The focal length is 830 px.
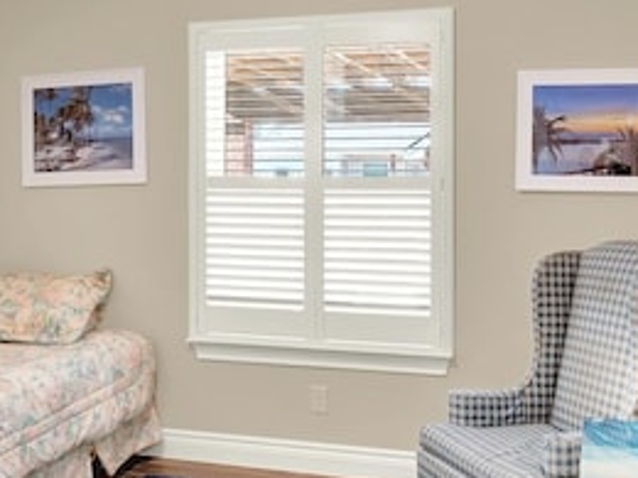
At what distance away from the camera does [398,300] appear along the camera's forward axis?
3.72 meters

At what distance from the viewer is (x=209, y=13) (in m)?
3.91

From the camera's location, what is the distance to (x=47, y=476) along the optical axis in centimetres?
356

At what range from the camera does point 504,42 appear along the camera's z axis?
348 cm

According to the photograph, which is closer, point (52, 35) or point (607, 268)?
point (607, 268)

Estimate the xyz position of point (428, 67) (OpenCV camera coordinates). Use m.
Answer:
(0.49, -0.77, 3.61)

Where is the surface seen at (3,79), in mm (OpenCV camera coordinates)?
(-1647, -843, 4334)

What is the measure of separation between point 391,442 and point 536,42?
6.17 feet

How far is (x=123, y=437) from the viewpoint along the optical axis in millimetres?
4016

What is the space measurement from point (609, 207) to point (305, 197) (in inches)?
52.7

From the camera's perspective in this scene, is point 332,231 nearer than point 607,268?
No

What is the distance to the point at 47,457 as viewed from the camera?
3410 mm

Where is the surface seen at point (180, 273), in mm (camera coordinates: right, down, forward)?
(-668, 155, 4096)

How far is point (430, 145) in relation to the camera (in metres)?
3.62

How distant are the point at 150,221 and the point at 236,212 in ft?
1.53

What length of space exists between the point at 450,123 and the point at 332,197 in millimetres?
633

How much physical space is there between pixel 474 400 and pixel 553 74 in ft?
4.54

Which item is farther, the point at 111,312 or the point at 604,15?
the point at 111,312

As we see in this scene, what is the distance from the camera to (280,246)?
3899 millimetres

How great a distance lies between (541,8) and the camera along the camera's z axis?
135 inches

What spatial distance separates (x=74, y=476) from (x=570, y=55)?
277 cm
